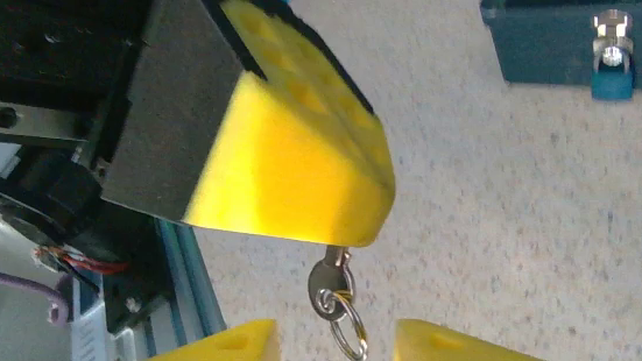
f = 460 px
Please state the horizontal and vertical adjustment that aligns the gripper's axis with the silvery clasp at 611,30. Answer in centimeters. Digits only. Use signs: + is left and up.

(-17.3, +2.7)

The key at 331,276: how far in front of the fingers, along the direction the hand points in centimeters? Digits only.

1.4

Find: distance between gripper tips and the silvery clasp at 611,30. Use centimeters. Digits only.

28.4

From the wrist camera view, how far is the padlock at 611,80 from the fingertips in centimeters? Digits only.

29.6

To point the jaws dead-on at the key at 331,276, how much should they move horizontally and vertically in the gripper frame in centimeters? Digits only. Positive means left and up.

(+0.1, +0.5)

